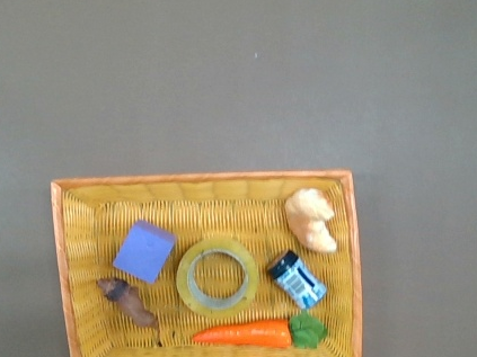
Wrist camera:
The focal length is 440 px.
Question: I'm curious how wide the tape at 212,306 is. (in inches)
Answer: Approx. 4.5 in.

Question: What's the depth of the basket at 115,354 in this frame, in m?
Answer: Approx. 0.630 m.

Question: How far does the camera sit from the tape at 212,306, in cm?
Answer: Approx. 62.5 cm.

